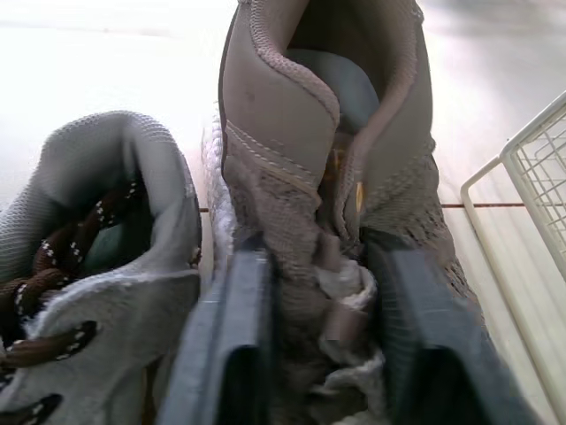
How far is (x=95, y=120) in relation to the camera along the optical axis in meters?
0.121

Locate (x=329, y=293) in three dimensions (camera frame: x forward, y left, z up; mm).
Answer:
(76, -10, -18)

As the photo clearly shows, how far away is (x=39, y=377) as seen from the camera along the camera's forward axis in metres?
0.082

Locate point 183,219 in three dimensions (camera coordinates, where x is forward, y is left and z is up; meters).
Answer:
(0.099, 0.029, -0.003)

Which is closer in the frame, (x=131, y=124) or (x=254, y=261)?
(x=254, y=261)

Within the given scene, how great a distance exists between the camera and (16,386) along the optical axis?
0.275ft

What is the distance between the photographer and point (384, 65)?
0.099 metres

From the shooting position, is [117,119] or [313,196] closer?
[313,196]

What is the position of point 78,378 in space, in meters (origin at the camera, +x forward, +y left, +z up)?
(0.086, 0.052, -0.043)

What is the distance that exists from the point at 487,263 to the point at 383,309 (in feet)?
0.465

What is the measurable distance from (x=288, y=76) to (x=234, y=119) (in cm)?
1.9

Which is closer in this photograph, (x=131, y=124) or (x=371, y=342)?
(x=371, y=342)

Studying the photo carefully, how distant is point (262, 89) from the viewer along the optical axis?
81 millimetres

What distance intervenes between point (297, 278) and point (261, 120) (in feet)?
0.124

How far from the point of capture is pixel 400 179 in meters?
0.099

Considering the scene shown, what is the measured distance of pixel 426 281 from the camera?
68 millimetres

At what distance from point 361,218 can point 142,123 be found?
3.21 inches

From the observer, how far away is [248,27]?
0.277ft

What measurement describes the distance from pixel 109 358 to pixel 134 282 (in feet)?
0.075

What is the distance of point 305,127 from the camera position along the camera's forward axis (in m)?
0.079

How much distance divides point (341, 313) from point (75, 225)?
92 millimetres
